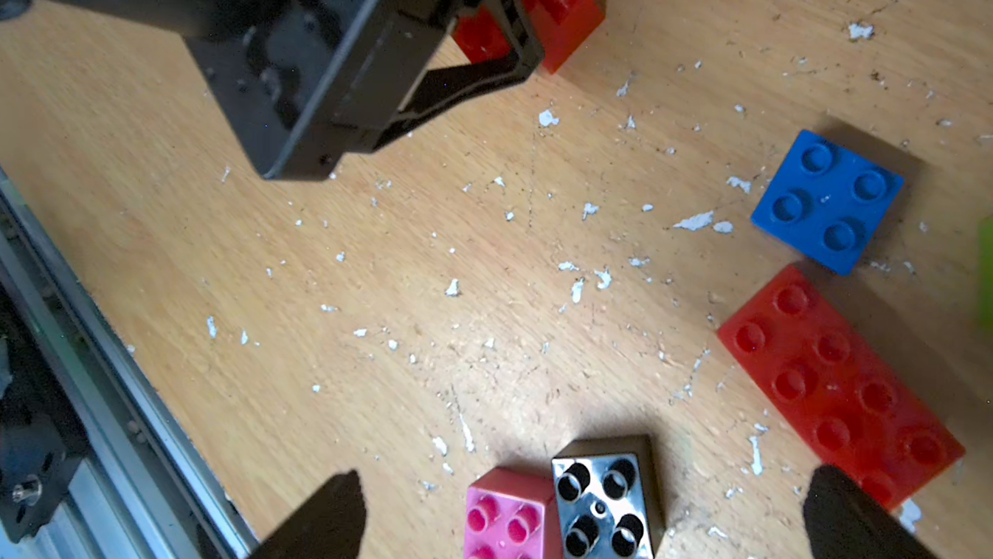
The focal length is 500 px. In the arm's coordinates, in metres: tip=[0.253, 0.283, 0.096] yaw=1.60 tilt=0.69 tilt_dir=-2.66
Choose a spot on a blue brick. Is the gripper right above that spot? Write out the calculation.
Blue brick: pixel (825, 201)
Where the gripper would land: (657, 403)
Error right in the image ≈ 0.056 m
Error up in the image ≈ 0.062 m
Image right, in the arm's axes = (cos(yaw), sin(yaw)) = (cos(1.60), sin(1.60)) = (-0.029, 1.000)
Image up, in the arm's axes = (-sin(yaw), cos(yaw)) = (-1.000, -0.029)
Move = error right × image right + error up × image up = 0.056 × (-0.029, 1.000) + 0.062 × (-1.000, -0.029) = (-0.064, 0.054) m
New position = tip + move = (0.253, 0.283) + (-0.064, 0.054) = (0.189, 0.337) m
Distance to move = √((-0.064)² + 0.054²) = 0.084 m
Lined up (within 0.02 m)? 0.084 ≥ 0.02, so no
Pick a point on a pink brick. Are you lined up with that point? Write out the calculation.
Pink brick: pixel (511, 506)
Where the gripper would land: (657, 403)
Error right in the image ≈ -0.050 m
Error up in the image ≈ -0.033 m
Image right, in the arm's axes = (cos(yaw), sin(yaw)) = (cos(1.60), sin(1.60)) = (-0.029, 1.000)
Image up, in the arm's axes = (-sin(yaw), cos(yaw)) = (-1.000, -0.029)
Move = error right × image right + error up × image up = -0.050 × (-0.029, 1.000) + (-0.033) × (-1.000, -0.029) = (0.034, -0.049) m
New position = tip + move = (0.253, 0.283) + (0.034, -0.049) = (0.287, 0.234) m
Distance to move = √(0.034² + (-0.049)²) = 0.060 m
Lined up (within 0.02 m)? 0.060 ≥ 0.02, so no
